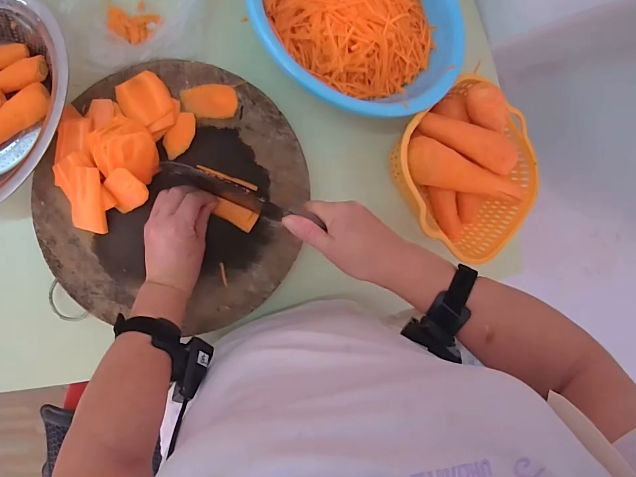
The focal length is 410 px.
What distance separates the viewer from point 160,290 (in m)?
0.400

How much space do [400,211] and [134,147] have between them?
0.379 meters

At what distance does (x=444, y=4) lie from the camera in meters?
0.481

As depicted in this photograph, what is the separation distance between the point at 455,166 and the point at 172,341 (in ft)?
1.291

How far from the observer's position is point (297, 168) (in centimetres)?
49.6

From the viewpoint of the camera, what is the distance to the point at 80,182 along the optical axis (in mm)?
396

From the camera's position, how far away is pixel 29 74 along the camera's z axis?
38.1 centimetres

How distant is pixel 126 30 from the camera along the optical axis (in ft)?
1.448

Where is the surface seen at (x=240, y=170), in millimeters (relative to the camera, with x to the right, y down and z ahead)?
(-91, -82, 476)

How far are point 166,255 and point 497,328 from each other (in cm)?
33.3

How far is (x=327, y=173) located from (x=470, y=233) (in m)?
0.239

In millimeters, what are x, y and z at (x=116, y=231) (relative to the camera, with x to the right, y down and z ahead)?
(-236, -10, 441)

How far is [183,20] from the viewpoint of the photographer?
441 millimetres

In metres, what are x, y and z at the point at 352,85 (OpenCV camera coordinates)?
(0.050, -0.195, 0.499)

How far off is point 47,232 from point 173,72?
25.2cm

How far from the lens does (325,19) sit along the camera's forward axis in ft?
1.429

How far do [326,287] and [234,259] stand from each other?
0.132m

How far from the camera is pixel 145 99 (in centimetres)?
42.5
